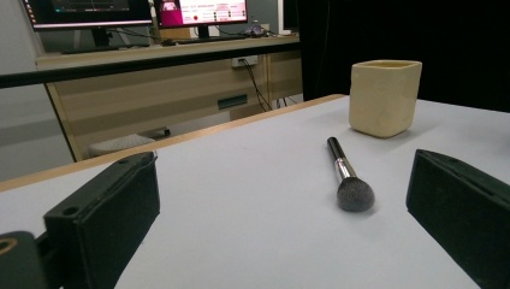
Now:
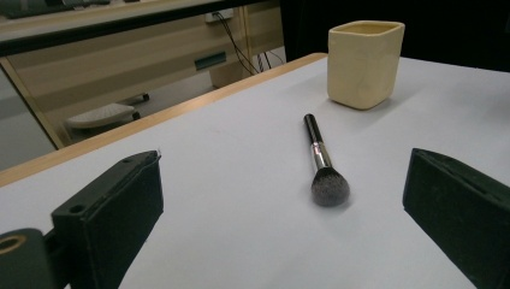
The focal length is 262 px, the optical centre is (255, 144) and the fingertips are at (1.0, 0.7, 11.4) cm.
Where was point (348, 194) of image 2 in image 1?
[373, 200]
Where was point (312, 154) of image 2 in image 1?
[337, 168]
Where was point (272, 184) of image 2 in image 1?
[298, 192]
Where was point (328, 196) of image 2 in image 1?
[354, 200]
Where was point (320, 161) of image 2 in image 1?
[345, 173]
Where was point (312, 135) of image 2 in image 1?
[335, 154]
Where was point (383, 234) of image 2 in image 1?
[409, 237]
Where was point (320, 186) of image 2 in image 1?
[346, 190]
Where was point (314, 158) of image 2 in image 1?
[338, 171]
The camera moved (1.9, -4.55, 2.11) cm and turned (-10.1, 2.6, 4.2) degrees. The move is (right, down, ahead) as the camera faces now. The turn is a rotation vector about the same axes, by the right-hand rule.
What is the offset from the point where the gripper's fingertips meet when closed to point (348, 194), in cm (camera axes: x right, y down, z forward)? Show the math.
In image 1: (373, 200)
Lens distortion: small
With the camera's turn undone = (373, 200) rotated by (10.1, -2.6, -4.2) degrees = (359, 144)
Shift in y = 144 - 194 = -50 px
Pixels from centre = 144 - 144 = 0 px
Depth = (focal length × move down - pixels from centre × move ahead) / shift = (262 × (-4.55) - 0 × 2.11) / (-50) = (-1192.1 - 0) / (-50) = -1192.1 / (-50) = 23.8 cm
Right of the camera = (x - centre x) × depth / focal length = (348 - 255) × 23.8 / 262 = 8.4 cm
Down from the camera = (y - centre y) × depth / focal length = (194 - 144) × 23.8 / 262 = 4.5 cm
Offset = (right, down, depth) - fingertips = (8.4, 4.5, 23.8) - (1.0, 0.7, 11.4) = (7.4, 3.8, 12.4) cm
Between the fingers? no
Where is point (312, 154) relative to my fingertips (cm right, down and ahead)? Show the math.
In image 1: (337, 168)
Lens distortion: small
With the camera's turn undone = (337, 168) rotated by (10.1, -2.6, -4.2) degrees = (324, 116)
Shift in y = 116 - 154 = -38 px
Pixels from centre = 116 - 144 = -28 px
Depth = (focal length × move down - pixels from centre × move ahead) / shift = (262 × (-4.55) - (-28) × 2.11) / (-38) = (-1192.1 - (-59.08)) / (-38) = -1133.02 / (-38) = 29.8 cm
Right of the camera = (x - centre x) × depth / focal length = (312 - 255) × 29.8 / 262 = 6.5 cm
Down from the camera = (y - centre y) × depth / focal length = (154 - 144) × 29.8 / 262 = 1.1 cm
Offset = (right, down, depth) - fingertips = (6.5, 1.1, 29.8) - (1.0, 0.7, 11.4) = (5.5, 0.4, 18.4) cm
Between the fingers? no
